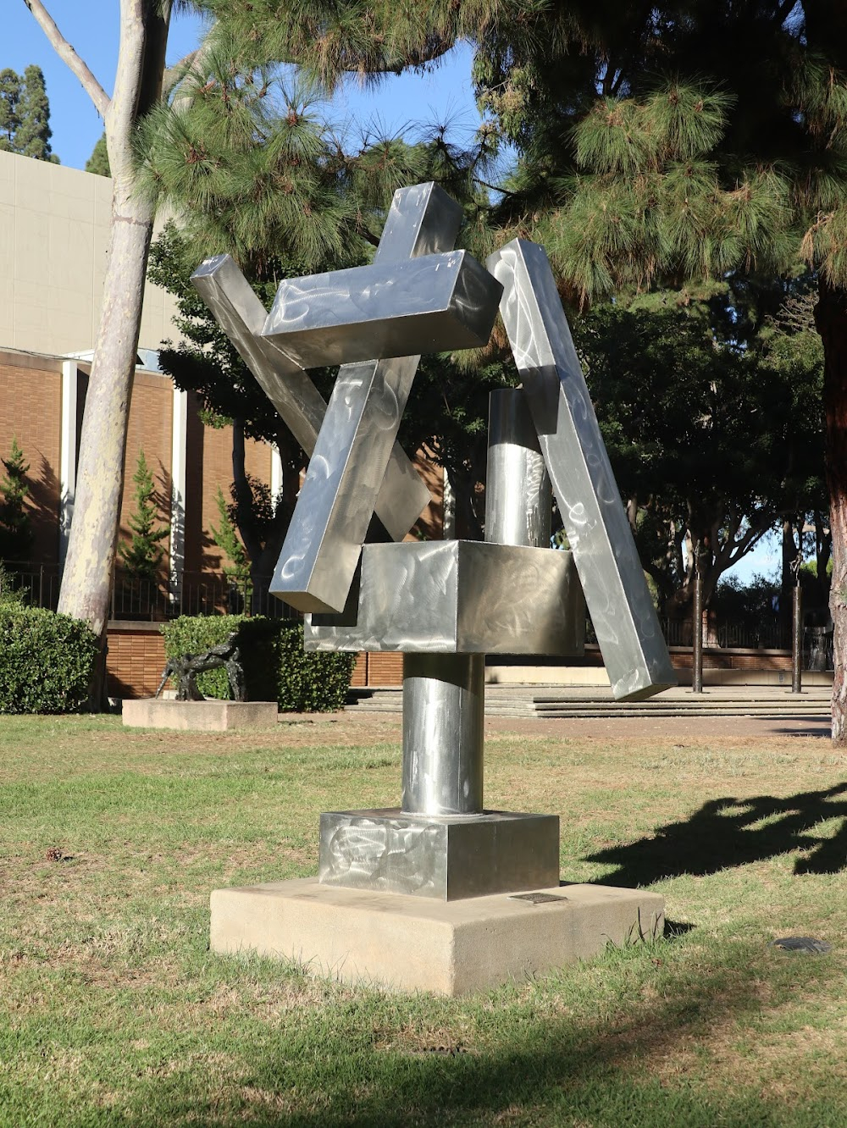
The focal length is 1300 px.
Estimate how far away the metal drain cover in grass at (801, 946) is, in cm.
496.1
